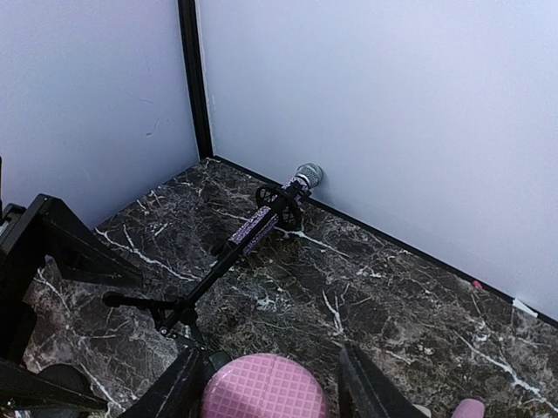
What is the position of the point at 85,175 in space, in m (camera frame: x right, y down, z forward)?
(-0.407, -0.075, 0.565)

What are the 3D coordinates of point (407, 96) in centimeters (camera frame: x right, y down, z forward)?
(21.0, -17.4, 40.4)

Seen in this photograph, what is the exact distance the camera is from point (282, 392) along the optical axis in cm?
7.3

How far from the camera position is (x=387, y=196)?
1.723 ft

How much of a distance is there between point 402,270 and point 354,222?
0.464ft

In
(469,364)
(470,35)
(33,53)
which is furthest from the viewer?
(33,53)

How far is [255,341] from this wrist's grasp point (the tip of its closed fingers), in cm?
33.2

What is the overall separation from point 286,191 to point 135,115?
409 mm

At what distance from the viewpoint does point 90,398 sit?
10.8cm

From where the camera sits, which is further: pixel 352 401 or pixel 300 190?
pixel 300 190

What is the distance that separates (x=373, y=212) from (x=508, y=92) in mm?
340

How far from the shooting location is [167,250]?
0.53m

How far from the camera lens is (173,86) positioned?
65.9 cm

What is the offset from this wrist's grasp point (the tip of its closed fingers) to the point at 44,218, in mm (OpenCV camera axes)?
(-139, -47, 54)

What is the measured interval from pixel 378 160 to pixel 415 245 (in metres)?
0.18

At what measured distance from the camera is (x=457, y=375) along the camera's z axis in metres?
0.33

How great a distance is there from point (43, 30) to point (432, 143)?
2.296ft

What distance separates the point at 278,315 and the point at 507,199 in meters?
0.41

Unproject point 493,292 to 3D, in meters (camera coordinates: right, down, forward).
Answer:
(0.425, 0.157, 0.445)

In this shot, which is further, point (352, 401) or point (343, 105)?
point (343, 105)

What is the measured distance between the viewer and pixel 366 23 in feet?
1.24

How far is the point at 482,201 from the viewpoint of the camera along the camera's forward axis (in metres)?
0.40

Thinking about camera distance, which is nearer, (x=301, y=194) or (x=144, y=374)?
(x=144, y=374)

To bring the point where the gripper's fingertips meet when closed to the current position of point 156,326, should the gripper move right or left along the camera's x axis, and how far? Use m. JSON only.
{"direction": "left", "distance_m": 0.142}

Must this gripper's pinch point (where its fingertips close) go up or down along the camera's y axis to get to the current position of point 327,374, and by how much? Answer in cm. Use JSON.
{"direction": "down", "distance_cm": 17.0}

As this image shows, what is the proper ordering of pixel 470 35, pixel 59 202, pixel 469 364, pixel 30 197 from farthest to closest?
pixel 30 197 → pixel 469 364 → pixel 470 35 → pixel 59 202

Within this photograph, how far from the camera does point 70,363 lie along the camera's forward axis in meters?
0.35
